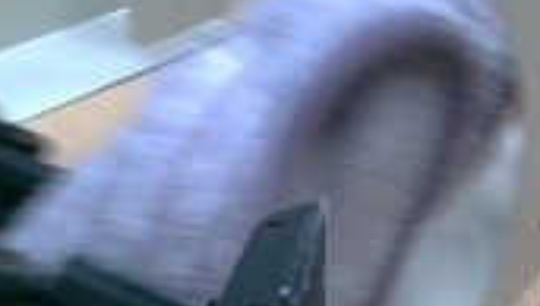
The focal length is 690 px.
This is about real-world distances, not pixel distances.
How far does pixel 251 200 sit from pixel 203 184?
1.1 centimetres

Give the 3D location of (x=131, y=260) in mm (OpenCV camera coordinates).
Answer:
(-30, 24, 155)

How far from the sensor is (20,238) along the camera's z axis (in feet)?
0.531

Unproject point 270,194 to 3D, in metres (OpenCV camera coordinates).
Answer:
(0.001, 0.009, 0.154)

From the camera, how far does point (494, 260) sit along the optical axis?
0.637 feet

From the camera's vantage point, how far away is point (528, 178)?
193mm

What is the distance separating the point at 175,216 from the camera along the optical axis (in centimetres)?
15.3

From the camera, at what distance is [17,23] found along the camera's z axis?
422 mm

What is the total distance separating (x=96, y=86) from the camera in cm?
37.0

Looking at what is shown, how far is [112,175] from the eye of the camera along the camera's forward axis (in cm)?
16.0

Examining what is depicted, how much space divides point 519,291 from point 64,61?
28.4 cm

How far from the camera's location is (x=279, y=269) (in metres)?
0.082

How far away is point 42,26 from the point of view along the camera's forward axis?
1.413 ft

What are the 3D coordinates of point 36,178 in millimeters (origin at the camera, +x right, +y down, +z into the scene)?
(-60, 7, 193)
